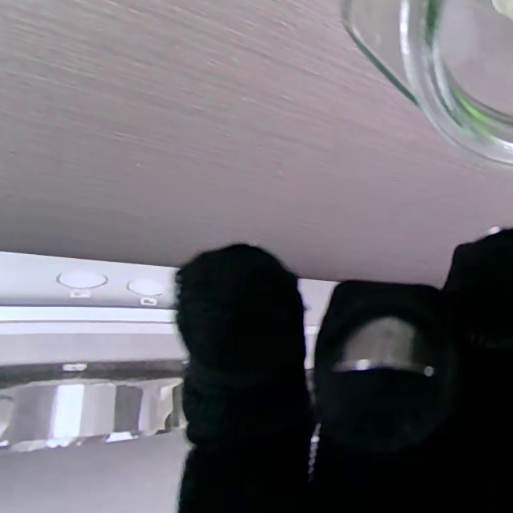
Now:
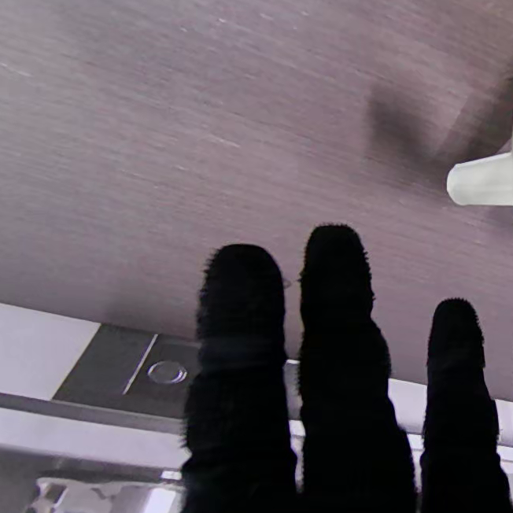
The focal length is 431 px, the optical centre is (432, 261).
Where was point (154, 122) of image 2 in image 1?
out of view
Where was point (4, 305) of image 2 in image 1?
out of view
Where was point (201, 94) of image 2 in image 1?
out of view
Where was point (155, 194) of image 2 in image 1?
out of view
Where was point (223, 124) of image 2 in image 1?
out of view
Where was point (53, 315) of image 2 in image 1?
out of view
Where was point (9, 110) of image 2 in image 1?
out of view
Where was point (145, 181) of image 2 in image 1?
out of view
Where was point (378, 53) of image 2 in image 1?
out of view
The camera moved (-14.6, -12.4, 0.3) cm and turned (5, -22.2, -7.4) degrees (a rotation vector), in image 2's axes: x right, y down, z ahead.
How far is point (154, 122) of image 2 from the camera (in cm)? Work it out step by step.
Match in image 1: out of view, so can't triangulate
Estimated depth ≈ 15.6 cm
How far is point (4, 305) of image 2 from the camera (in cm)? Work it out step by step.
Match in image 1: out of view, so can't triangulate
Estimated depth ≈ 31.6 cm
